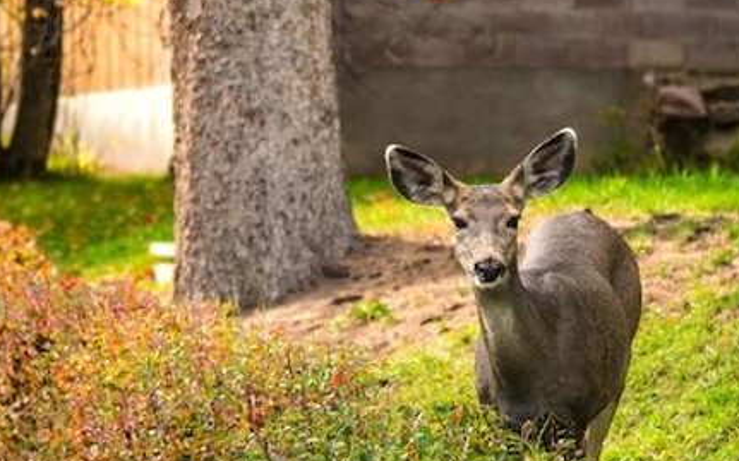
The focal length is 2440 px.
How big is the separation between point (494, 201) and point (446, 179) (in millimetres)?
261

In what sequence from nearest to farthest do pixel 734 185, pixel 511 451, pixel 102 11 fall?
pixel 511 451, pixel 734 185, pixel 102 11

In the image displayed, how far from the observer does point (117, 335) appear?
980 centimetres

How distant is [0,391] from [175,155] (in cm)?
434

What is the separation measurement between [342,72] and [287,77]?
11.3m

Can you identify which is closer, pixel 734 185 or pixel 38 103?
pixel 734 185

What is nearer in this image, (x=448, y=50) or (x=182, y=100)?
(x=182, y=100)

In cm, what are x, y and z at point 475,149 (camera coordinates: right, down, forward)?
(116, -88, 2665)

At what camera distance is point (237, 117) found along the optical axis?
14627 mm

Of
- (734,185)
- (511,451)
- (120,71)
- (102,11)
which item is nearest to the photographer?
(511,451)

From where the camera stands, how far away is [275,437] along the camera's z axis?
771cm

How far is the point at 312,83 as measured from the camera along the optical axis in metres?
14.9

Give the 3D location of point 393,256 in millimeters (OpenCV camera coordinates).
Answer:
(147, 158, 14978)

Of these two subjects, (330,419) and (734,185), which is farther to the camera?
(734,185)

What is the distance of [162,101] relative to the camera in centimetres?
3073

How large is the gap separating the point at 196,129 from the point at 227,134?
0.74ft

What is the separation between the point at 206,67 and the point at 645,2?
43.4 feet

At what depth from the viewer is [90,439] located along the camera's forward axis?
907 centimetres

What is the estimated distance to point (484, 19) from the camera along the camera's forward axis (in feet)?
87.4

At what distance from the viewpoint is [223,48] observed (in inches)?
575

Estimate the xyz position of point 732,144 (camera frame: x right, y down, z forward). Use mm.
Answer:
(3973, -937, 26844)

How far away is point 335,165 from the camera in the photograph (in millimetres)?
15195

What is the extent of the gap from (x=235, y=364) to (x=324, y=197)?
6.27 metres
